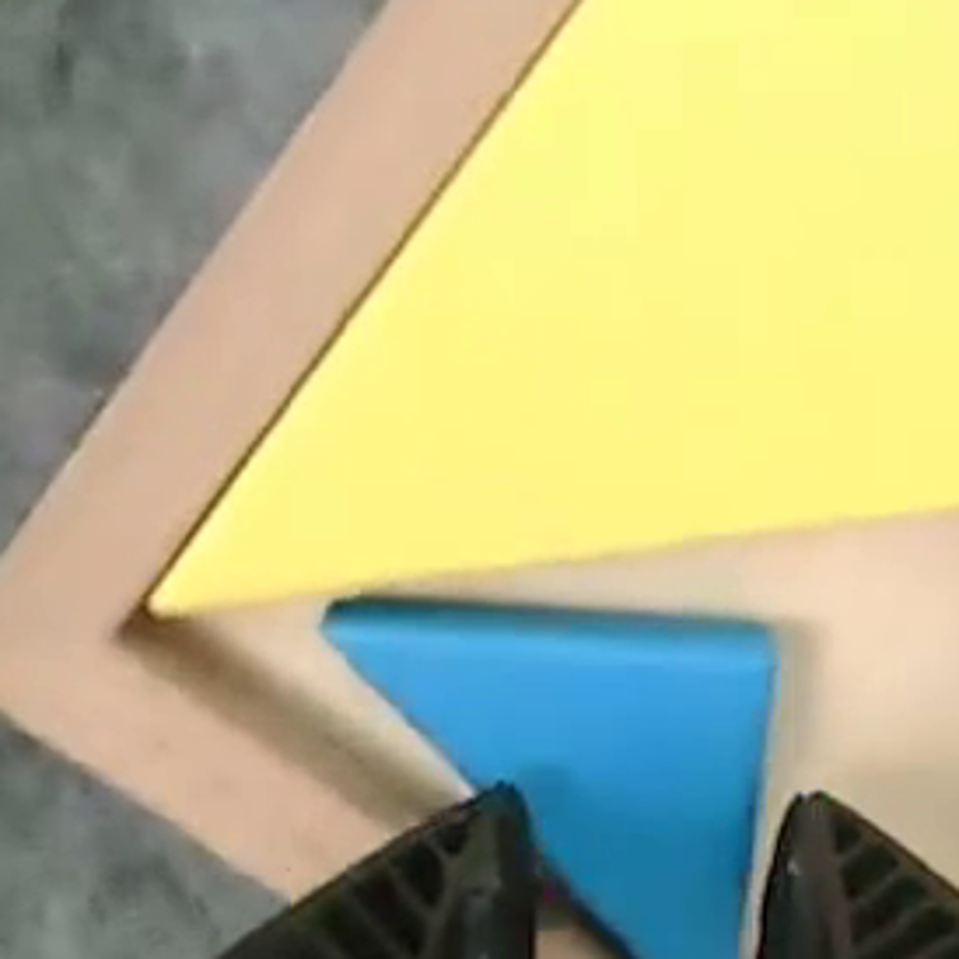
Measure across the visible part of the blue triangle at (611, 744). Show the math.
Real size ≈ 2.2 cm
Edge pixels: (533, 819), (739, 623)
Size in pixels = √((739 − 533)² + (819 − 623)²) = 284 px
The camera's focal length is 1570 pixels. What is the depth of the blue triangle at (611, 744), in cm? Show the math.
Depth = focal length × real size / size in pixels = 1570 × 2.2 / 284 = 12.2 cm
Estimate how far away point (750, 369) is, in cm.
11.4
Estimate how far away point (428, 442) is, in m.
0.11
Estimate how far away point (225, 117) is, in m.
0.12
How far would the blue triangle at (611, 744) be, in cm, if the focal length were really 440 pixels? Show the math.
Depth = focal length × real size / size in pixels = 440 × 2.2 / 284 = 3.4 cm
